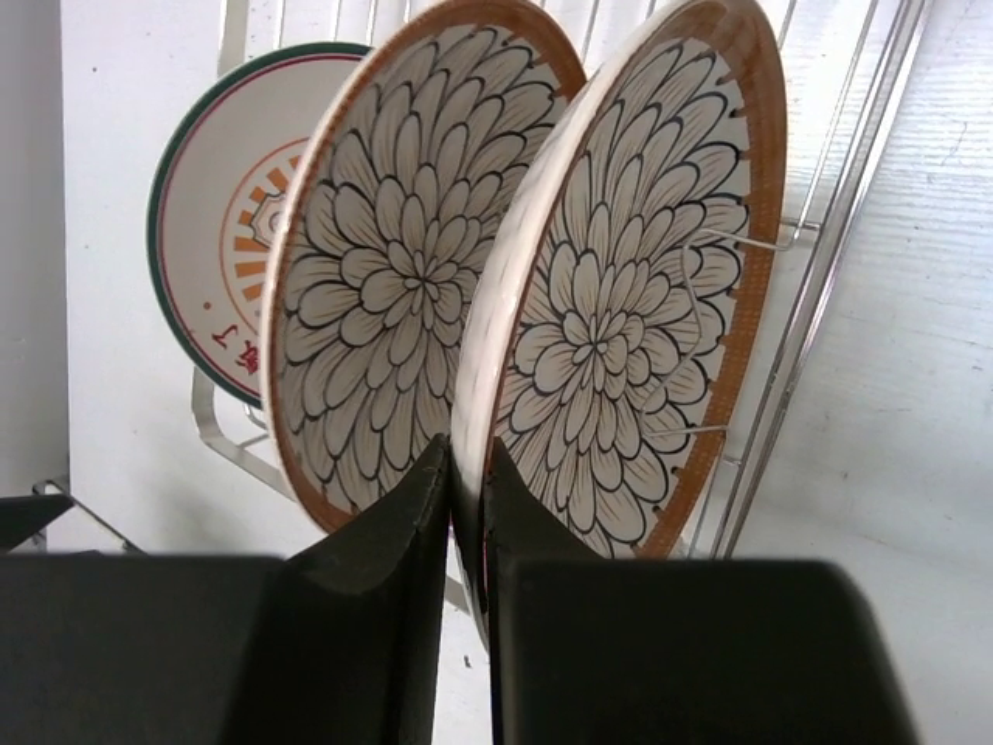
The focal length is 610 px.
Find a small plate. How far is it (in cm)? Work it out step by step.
Pixel: (236, 148)
Edges: (187, 352), (281, 50)
Size in the image = sqrt((281 - 187)**2 + (352 - 50)**2) = 316 px
Actual size ~ 14.0 cm
Distance from the camera = focal length * actual size / size in the image = 610 * 14.0 / 316 = 27.0 cm
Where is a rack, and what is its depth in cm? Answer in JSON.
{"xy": [854, 61], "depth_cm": 25.6}
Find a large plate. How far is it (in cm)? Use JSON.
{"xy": [612, 332], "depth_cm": 21.1}
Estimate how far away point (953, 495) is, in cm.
25.6
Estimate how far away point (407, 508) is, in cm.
9.7
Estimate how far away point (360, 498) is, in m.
0.195
